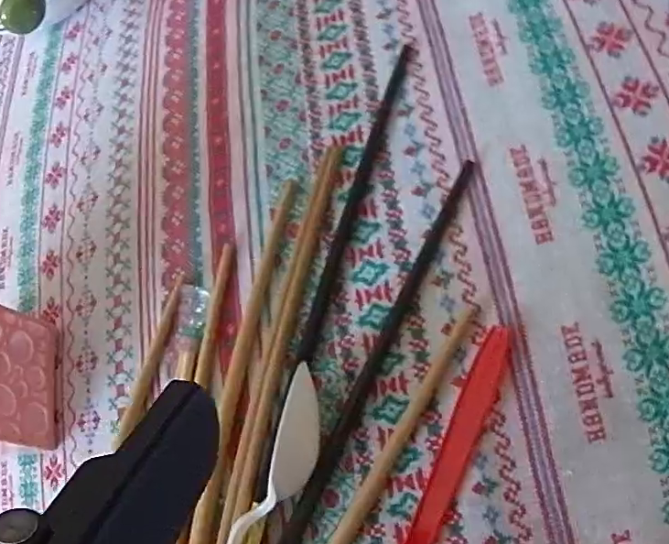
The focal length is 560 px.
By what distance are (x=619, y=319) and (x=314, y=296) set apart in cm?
12.0

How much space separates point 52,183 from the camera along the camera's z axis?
0.39m

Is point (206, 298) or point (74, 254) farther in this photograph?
point (74, 254)

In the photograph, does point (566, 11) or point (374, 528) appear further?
point (566, 11)

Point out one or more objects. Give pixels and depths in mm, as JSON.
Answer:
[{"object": "red spoon", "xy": [415, 543], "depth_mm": 221}]

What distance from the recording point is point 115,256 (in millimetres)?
341

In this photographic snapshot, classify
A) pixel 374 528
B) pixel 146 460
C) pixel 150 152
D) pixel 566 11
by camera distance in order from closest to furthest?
pixel 146 460
pixel 374 528
pixel 566 11
pixel 150 152

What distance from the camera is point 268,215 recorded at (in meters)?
0.30

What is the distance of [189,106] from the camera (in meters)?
0.35

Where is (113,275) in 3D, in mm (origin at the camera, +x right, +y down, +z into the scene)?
(-115, 4, 339)

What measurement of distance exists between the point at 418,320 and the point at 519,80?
10.4 cm

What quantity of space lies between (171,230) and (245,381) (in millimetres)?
91

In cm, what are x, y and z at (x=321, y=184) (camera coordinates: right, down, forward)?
(-0.6, -3.6, 28.4)

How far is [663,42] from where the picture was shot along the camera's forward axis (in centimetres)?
22.7

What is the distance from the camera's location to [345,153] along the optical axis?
11.32 inches

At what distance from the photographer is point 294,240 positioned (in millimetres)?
288

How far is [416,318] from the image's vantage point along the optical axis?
0.25 meters

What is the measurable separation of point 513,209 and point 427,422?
3.28 inches
